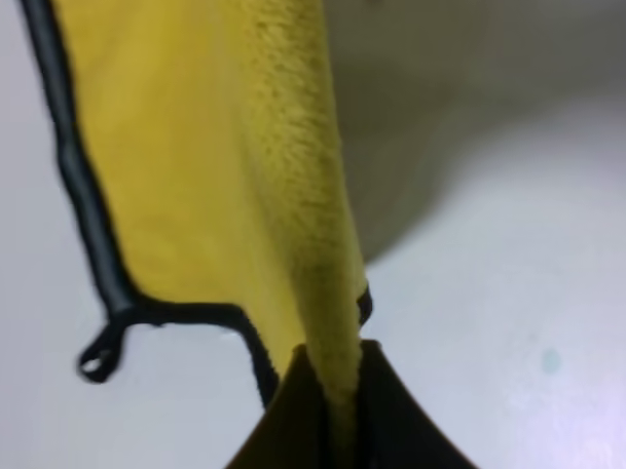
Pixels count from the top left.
### What distance separates the point at (x=366, y=34) from the point at (x=585, y=25) in cm?
7.6

### How far is the point at (x=490, y=440) from where the picture was taken in cm?
24.3

### Which object, the point at (x=366, y=34) or the point at (x=133, y=440), has more distance to the camera?
point at (x=133, y=440)

### What is the distance between the point at (x=490, y=440) and the point at (x=435, y=310), measured point to point in cm?
5.4

### Distance from camera to the point at (x=97, y=416): does it exceed 26 cm?
Yes.

### What distance separates the point at (x=435, y=310) from the camera in cm?
24.3

### Measure the straight-line distance from the point at (x=133, y=440) to the point at (x=435, y=223). Answer in cm.
22.3

